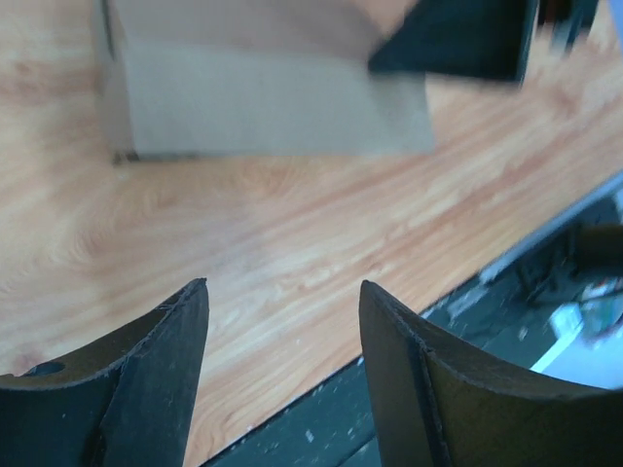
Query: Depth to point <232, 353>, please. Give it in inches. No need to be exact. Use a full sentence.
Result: From the lens, point <232, 353> is about 12 inches away.
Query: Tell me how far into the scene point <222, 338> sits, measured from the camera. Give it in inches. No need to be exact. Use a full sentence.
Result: Point <222, 338> appears at a camera distance of 12 inches.
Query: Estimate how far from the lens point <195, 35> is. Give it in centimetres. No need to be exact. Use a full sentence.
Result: The depth of point <195, 35> is 20 centimetres.
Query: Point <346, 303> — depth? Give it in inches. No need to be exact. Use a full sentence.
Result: The range from the camera to point <346, 303> is 14 inches.
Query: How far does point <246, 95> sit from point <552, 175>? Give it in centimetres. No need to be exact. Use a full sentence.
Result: Between point <552, 175> and point <246, 95>, the distance is 42 centimetres.
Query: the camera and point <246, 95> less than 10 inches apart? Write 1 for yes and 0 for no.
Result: 1
